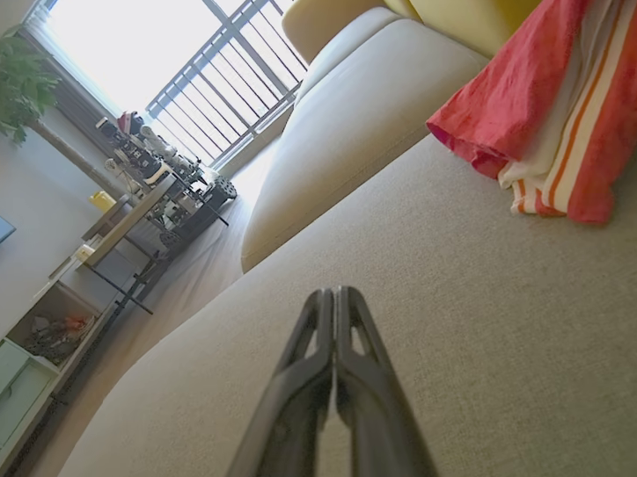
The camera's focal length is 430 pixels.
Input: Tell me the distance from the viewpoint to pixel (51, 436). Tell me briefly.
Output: Around 2.32 meters.
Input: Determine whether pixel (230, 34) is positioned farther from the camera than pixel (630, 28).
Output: Yes.
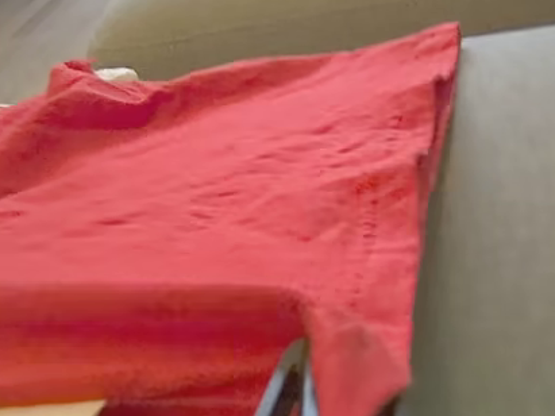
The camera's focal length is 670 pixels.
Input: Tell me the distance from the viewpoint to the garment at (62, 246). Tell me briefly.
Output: Around 0.21 meters.
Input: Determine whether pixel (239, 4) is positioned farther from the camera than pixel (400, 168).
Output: Yes.
